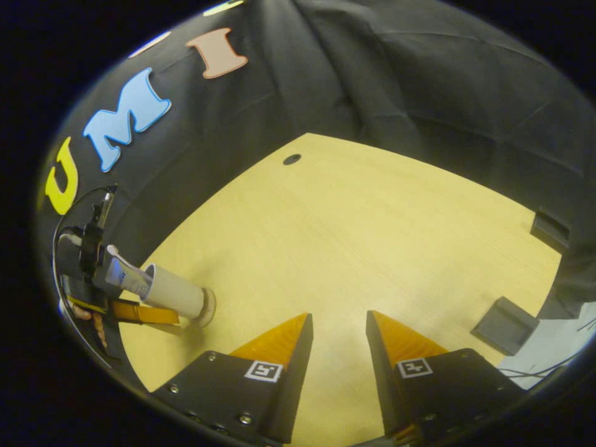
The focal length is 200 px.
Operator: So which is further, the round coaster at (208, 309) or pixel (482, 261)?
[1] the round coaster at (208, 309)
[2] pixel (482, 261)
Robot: 1
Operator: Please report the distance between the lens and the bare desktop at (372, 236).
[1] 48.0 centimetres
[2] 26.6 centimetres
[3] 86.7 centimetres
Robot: 2
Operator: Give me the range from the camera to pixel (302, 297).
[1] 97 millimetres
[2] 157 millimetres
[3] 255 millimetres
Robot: 3
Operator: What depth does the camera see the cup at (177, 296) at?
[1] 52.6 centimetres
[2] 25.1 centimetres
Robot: 2
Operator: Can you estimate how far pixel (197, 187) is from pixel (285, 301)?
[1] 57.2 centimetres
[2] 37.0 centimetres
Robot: 1
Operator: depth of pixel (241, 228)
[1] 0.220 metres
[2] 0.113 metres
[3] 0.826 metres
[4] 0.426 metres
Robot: 4
